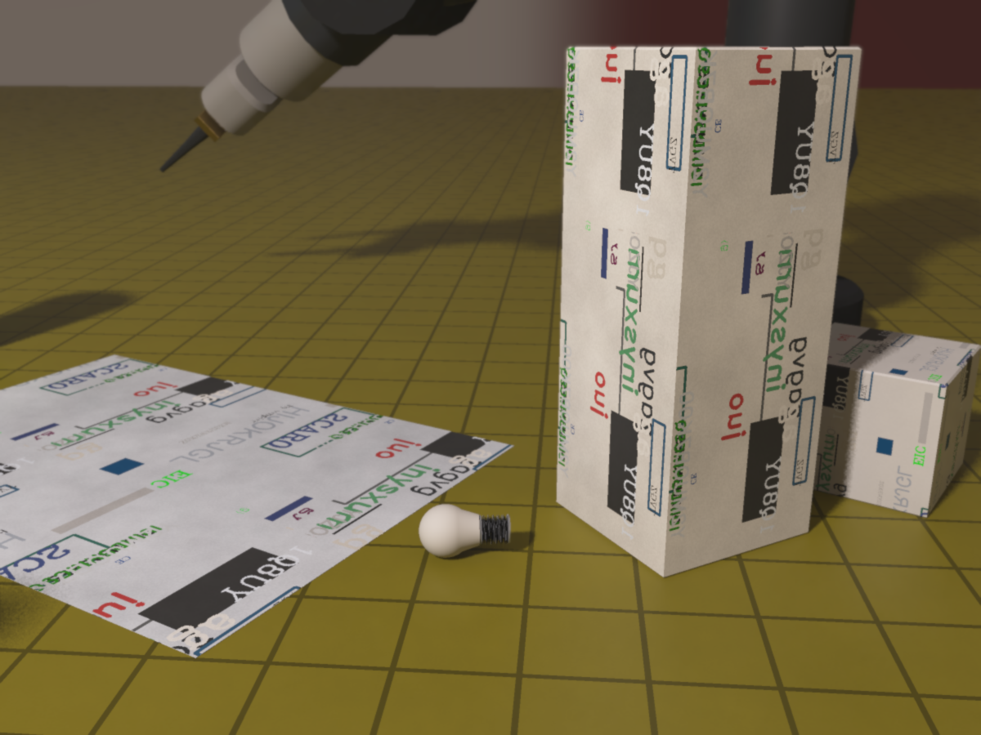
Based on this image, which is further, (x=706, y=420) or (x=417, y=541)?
(x=417, y=541)

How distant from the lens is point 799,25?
59.7cm

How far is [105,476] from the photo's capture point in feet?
1.506

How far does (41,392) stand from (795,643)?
0.440 metres

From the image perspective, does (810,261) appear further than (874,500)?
No

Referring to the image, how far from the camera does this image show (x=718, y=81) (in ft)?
1.051

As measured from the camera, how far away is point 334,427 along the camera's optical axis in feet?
1.699

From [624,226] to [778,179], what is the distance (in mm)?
55

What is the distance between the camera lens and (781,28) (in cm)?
60.0

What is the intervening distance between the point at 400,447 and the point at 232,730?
0.216 m

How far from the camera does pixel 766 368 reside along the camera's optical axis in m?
0.367

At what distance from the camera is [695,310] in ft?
1.123

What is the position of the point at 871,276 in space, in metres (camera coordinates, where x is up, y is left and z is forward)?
(0.079, -0.331, 0.858)

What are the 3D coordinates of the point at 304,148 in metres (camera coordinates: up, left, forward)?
(0.428, 0.363, 1.930)

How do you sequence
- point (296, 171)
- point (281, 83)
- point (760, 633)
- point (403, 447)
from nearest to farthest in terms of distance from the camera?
point (760, 633) < point (403, 447) < point (281, 83) < point (296, 171)

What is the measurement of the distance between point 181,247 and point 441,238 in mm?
260

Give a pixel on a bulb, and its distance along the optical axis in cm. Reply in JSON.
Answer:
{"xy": [460, 530], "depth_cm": 37.8}

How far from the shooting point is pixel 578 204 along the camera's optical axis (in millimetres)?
383
